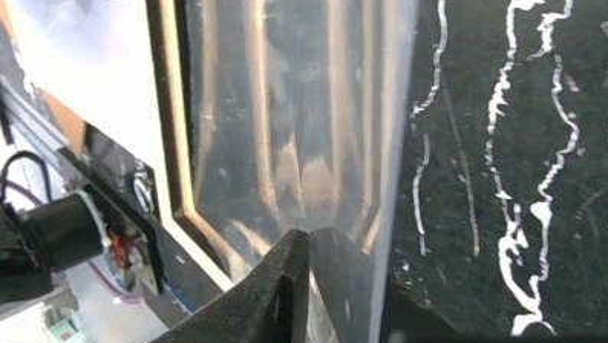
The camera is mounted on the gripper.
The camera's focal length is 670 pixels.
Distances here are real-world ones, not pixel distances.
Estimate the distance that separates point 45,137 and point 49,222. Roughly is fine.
0.17 m.
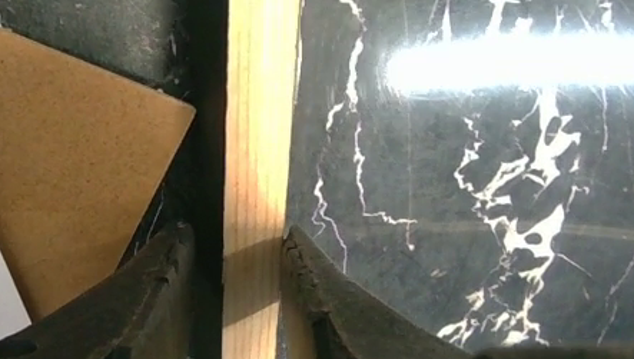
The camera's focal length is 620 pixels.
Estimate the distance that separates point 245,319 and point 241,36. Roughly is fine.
0.07 m.
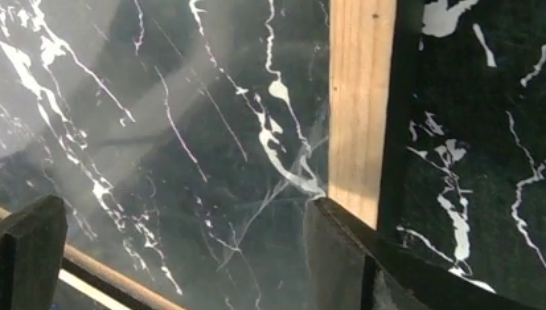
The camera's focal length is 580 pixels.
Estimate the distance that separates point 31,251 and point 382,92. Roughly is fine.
0.09 m.
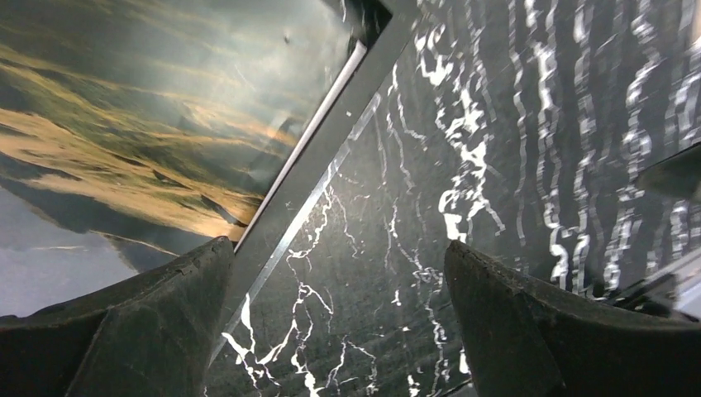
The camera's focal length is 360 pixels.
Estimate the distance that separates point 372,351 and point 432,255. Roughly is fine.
0.10 m.
